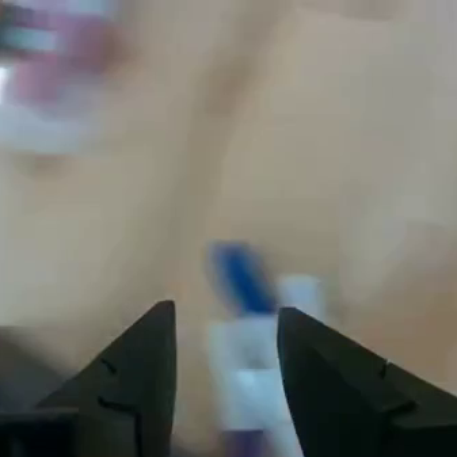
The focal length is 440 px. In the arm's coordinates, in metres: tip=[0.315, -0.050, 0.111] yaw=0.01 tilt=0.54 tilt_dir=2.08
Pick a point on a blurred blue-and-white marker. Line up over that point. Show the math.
Blurred blue-and-white marker: pixel (244, 293)
Spot straight below the gripper: (275, 312)
Offset right in the picture ≈ -0.015 m
Offset up in the picture ≈ 0.009 m
Picture right, in the arm's axes = (cos(yaw), sin(yaw)) = (cos(0.01), sin(0.01)) = (1.000, 0.010)
Picture up, in the arm's axes = (-sin(yaw), cos(yaw)) = (-0.010, 1.000)
Move = offset right × picture right + offset up × picture up = -0.015 × (1.000, 0.010) + 0.009 × (-0.010, 1.000) = (-0.015, 0.009) m
Target = tip + move = (0.315, -0.050) + (-0.015, 0.009) = (0.300, -0.041) m
Length of the move = √((-0.015)² + 0.009²) = 0.017 m
Lined up to begin with (within 0.02 m)? 0.017 < 0.02, so yes
